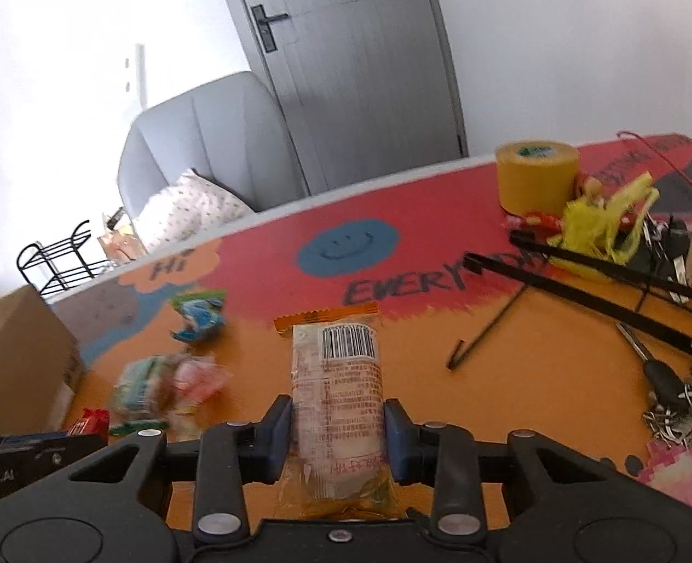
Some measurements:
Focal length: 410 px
- Find the distance between the point at 474,205 and the point at 84,364.
[A] 0.58 m [B] 0.41 m [C] 0.21 m [D] 0.29 m
- [B]
- Find the distance between the point at 273,62 and the point at 338,24.
[A] 0.33 m [B] 0.18 m [C] 0.05 m [D] 0.10 m
- [A]
- Find the distance between the point at 234,60 and the point at 218,261.
[A] 3.08 m [B] 1.56 m [C] 6.08 m
- [B]
- What's the distance to the point at 338,24 from the camera position?
[A] 10.93 m [B] 1.54 m [C] 2.96 m [D] 5.68 m
- [B]
- The point at 474,205 is how far from the camera?
[A] 0.56 m [B] 0.25 m [C] 0.38 m
- [C]
- Is the point at 84,364 less than 0.6 m from the camera?
[A] No [B] Yes
- [B]
